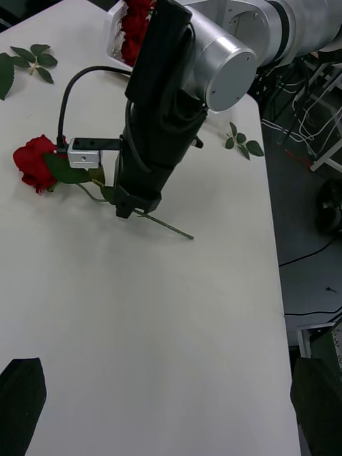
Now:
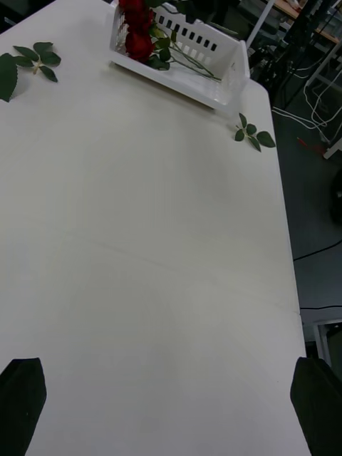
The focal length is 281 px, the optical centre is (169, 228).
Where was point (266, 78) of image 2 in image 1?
[256, 90]
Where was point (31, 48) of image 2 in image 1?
[28, 49]
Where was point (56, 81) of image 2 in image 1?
[52, 82]
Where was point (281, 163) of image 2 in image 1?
[269, 174]
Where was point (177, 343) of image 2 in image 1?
[165, 341]
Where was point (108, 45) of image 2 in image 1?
[105, 50]
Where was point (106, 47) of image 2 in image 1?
[102, 52]
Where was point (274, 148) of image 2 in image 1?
[263, 157]
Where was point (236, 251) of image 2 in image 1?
[224, 254]
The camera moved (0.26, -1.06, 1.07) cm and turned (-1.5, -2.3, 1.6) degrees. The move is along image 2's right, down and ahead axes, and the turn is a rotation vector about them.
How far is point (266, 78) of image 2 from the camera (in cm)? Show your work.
In image 1: (256, 90)
Lens distortion: small
Corrected for the turn = (256, 90) rotated by (1.5, 2.3, -1.6) degrees = (266, 76)
Parallax in y = 76 - 78 = -2 px, too small to triangulate
Depth: about 111.5 cm
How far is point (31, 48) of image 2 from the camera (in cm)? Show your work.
In image 1: (28, 49)
Lens distortion: small
Corrected for the turn = (28, 49) rotated by (1.5, 2.3, -1.6) degrees = (35, 46)
Parallax in x = 35 - 31 = 4 px, too small to triangulate
Depth: about 61.8 cm
